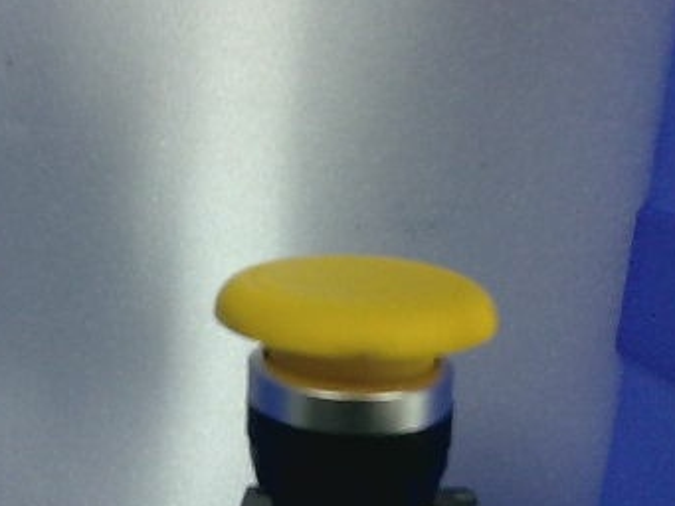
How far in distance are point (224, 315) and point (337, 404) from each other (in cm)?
2.5

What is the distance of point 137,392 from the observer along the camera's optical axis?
8.12 inches

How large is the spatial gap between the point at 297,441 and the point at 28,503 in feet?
0.351

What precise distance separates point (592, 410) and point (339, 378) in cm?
10.6

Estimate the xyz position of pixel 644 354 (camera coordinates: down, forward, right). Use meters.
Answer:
(0.022, 0.206, 0.067)

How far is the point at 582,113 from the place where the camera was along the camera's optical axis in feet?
0.680

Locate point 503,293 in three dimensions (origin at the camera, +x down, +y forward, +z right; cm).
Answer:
(0.9, 21.2, 3.7)

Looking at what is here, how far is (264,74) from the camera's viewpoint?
0.198 meters

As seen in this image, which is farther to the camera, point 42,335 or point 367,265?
point 42,335

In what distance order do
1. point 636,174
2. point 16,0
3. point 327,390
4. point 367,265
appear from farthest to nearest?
point 636,174
point 16,0
point 367,265
point 327,390

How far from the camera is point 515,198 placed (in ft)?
0.685

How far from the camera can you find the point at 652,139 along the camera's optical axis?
0.688 ft

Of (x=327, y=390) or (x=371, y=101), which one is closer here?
(x=327, y=390)

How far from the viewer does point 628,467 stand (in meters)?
0.213

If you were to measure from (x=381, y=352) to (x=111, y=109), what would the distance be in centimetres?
9.5

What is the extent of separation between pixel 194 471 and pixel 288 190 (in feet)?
0.226

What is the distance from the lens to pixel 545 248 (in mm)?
211

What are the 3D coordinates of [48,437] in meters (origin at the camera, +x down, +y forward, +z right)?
(0.042, 0.205, -0.066)

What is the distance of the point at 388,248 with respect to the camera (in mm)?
207

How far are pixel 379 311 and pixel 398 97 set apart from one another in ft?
0.262

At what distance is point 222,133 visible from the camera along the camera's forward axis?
19.9cm

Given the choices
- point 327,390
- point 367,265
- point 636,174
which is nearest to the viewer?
point 327,390

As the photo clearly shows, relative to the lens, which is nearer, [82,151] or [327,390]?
[327,390]
